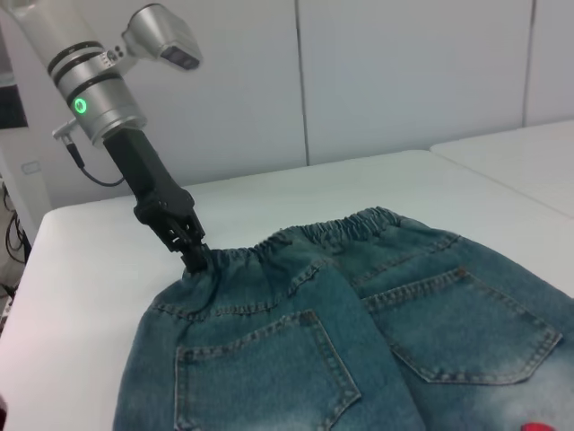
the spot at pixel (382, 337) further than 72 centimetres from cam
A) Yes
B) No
B) No

